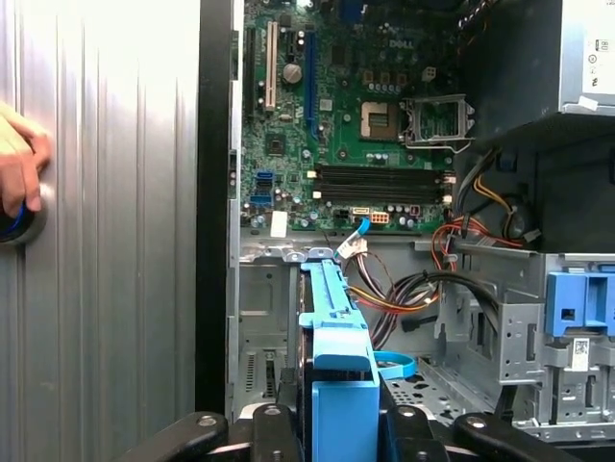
Q: Depth of the point at [32, 205] from the viewer?
A: 0.362 m.
Q: what depth is the point at [152, 225] at
A: 0.403 m.
Q: depth from camera for the point at [361, 28]
A: 0.400 m.
Q: How far off is the disk near [332, 357] from whoever took this picture?
A: 0.111 m.
Q: Are the camera and the point at [366, 432] more than 0.07 m apart? Write 1 for yes and 0 for no.
A: 1
Q: camera to the point at [25, 149] distance pls
A: 0.350 m.
